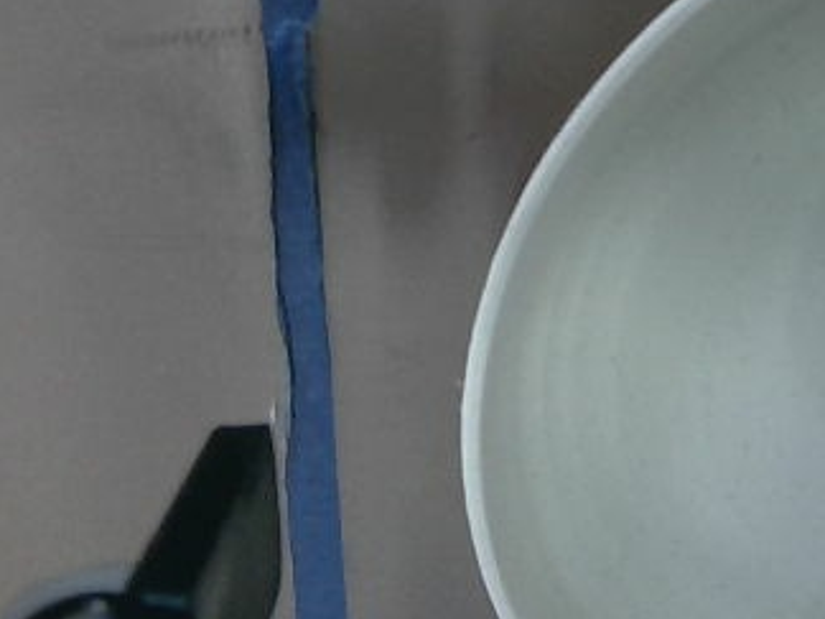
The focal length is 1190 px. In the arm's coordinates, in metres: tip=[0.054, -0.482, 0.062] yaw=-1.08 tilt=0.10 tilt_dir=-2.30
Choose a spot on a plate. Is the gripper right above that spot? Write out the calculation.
Plate: pixel (678, 403)
Where the gripper would land: (585, 277)
Gap right in the picture: about 0.018 m
Gap up in the picture: about -0.026 m
Picture right, in the arm's axes = (cos(yaw), sin(yaw)) = (cos(-1.08), sin(-1.08)) = (0.471, -0.882)
Picture up, in the arm's axes = (-sin(yaw), cos(yaw)) = (0.882, 0.471)
Move = gap right * picture right + gap up * picture up = 0.018 * (0.471, -0.882) + (-0.026) * (0.882, 0.471) = (-0.014, -0.028) m
New position = tip + move = (0.054, -0.482) + (-0.014, -0.028) = (0.040, -0.510) m
Length of the move = sqrt((-0.014)^2 + (-0.028)^2) = 0.031 m
Lined up (within 0.02 m)? 0.031 >= 0.02, so no
